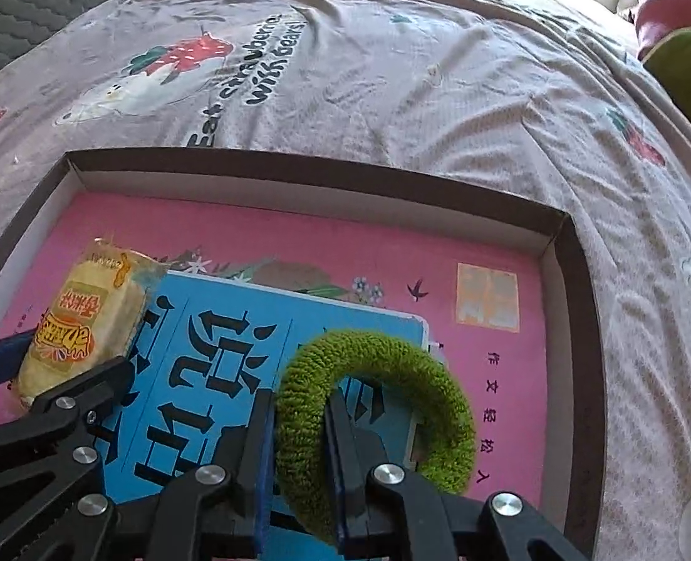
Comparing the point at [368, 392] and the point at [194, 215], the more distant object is the point at [194, 215].
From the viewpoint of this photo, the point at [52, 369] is 4.6 inches away.
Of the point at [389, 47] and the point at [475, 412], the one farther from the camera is the point at [389, 47].
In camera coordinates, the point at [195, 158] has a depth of 7.4 inches.
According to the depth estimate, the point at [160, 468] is 4.9 inches from the camera.
